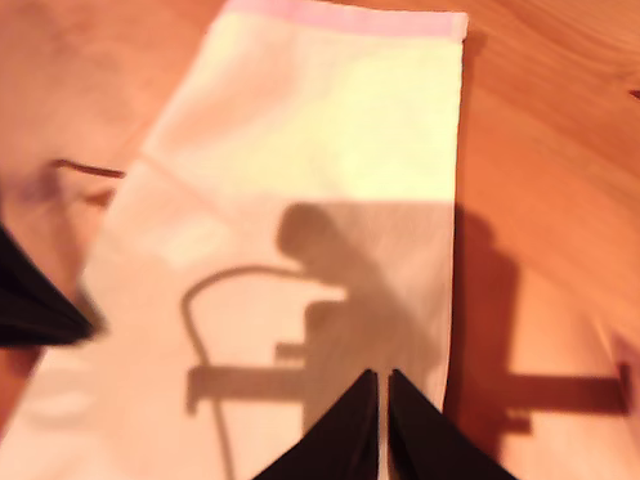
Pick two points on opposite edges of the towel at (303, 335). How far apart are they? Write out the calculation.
Real span: about 19.2 cm
Opposite edges: (98, 238), (441, 400)
Apparent span = sqrt((441 - 98)^2 + (400 - 238)^2) = 379 px
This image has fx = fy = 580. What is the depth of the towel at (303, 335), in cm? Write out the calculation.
Depth = focal length * real span / apparent span = 580 * 19.2 / 379 = 29.4 cm
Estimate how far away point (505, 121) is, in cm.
27.9
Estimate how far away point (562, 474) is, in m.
0.244
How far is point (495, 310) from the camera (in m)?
0.262
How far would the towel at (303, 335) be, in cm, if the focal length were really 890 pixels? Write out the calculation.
Depth = focal length * real span / apparent span = 890 * 19.2 / 379 = 45.1 cm
